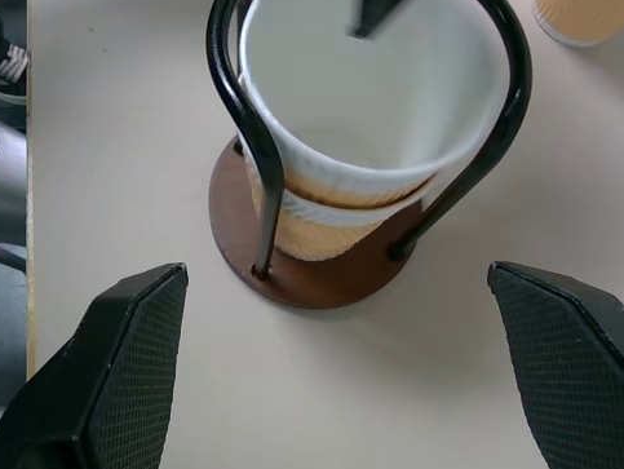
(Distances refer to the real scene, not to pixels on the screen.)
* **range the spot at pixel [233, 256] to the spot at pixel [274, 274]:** 2.2 centimeters
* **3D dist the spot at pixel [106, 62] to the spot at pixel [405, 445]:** 25.0 centimeters
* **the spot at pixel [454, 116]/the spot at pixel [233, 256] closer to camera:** the spot at pixel [454, 116]
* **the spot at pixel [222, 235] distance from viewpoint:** 24.8 centimeters
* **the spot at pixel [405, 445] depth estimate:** 23.9 centimeters
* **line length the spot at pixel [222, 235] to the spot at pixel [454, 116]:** 12.5 centimeters
